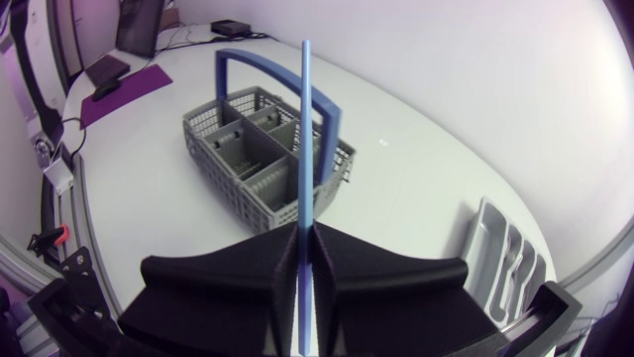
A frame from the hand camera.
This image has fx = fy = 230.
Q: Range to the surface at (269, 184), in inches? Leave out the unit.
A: 10.8
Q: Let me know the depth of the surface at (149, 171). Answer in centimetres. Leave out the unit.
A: 35.8
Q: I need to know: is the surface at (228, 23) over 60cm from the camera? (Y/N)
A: Y
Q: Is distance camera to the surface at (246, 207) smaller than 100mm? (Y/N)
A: N
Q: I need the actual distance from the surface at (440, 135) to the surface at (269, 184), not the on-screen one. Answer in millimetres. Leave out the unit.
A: 561
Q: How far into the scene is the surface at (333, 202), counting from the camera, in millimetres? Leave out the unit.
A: 381
